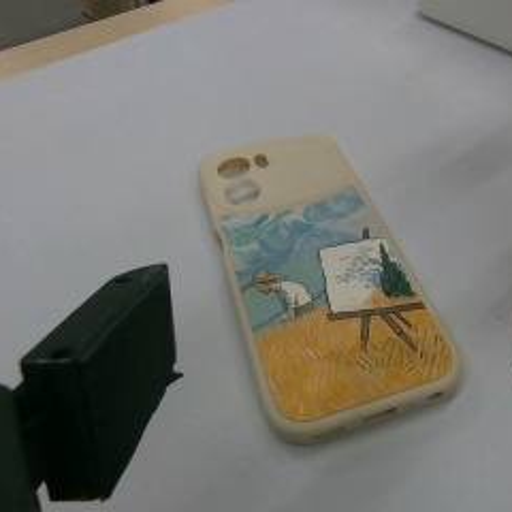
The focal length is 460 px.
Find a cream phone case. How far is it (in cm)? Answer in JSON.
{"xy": [353, 357], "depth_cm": 18.1}
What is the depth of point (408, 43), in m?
0.374
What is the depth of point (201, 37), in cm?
38.0
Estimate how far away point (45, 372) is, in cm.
6.5
